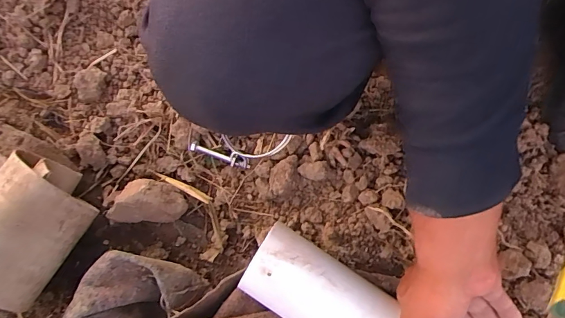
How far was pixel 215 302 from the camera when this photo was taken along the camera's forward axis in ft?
1.447

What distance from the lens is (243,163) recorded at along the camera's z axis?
483mm

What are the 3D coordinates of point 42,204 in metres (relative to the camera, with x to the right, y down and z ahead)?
(-0.235, 0.045, 0.414)

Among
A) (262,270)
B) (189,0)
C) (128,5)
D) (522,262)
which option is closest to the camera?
(189,0)

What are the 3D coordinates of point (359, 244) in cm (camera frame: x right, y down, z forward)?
(8.5, 9.5, 47.2)

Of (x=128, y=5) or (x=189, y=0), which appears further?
(x=128, y=5)

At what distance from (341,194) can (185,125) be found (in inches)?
7.73

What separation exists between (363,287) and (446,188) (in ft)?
0.481

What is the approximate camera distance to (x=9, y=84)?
558 mm

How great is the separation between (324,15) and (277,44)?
0.113 feet

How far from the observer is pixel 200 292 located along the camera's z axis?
0.464 meters

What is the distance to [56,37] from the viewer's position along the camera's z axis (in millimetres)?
533

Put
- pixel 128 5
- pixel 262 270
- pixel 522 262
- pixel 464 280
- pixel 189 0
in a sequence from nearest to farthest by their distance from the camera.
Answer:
pixel 189 0 → pixel 464 280 → pixel 262 270 → pixel 522 262 → pixel 128 5

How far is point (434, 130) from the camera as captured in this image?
27.6cm

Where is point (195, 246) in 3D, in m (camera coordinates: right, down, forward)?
(-0.104, 0.105, 0.506)

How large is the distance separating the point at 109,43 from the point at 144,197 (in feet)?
0.700

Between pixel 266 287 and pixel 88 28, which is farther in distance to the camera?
pixel 88 28

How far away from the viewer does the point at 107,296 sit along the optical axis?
422 mm

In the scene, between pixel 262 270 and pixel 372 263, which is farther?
pixel 372 263

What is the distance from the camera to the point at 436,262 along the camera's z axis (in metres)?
0.317

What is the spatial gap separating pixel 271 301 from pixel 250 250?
10.7cm

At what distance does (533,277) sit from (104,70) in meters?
0.543

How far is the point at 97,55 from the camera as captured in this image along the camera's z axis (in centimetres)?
53.4
